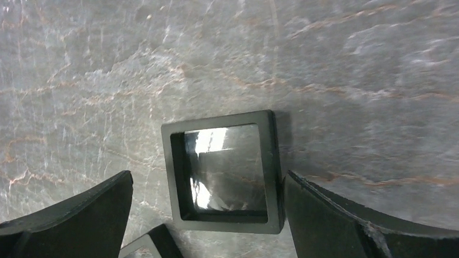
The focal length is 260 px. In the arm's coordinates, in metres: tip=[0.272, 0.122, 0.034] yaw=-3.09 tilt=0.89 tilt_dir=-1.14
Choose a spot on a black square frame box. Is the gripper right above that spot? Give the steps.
Black square frame box: pixel (240, 222)
Where the gripper would land: (223, 168)
Error right in the image ≈ 0.017 m
Error up in the image ≈ -0.029 m
Image right, in the arm's axes = (cos(yaw), sin(yaw)) = (cos(-3.09), sin(-3.09)) = (-0.999, -0.052)
Image up, in the arm's axes = (-sin(yaw), cos(yaw)) = (0.052, -0.999)
Move = error right × image right + error up × image up = 0.017 × (-0.999, -0.052) + (-0.029) × (0.052, -0.999) = (-0.018, 0.028) m
Target = tip + move = (0.272, 0.122) + (-0.018, 0.028) = (0.254, 0.150) m
Length of the move = √((-0.018)² + 0.028²) = 0.033 m
Lined up (within 0.02 m)? 0.033 ≥ 0.02, so no
